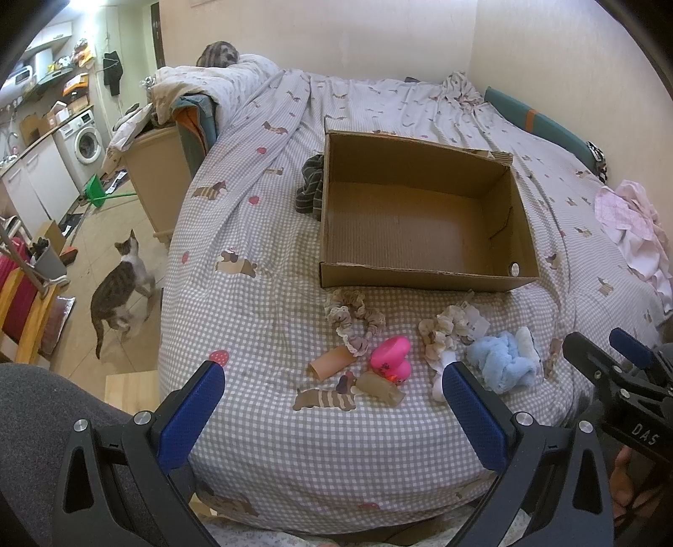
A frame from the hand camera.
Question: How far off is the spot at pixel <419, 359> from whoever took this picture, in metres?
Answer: 0.276 metres

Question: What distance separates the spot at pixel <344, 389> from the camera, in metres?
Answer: 0.253 metres

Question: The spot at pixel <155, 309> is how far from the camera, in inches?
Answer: 34.4 inches

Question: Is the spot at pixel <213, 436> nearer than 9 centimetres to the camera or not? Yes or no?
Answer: no

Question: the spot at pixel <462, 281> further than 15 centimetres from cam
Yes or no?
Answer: yes

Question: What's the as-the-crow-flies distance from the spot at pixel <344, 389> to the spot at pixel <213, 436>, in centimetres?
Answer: 14.4 centimetres

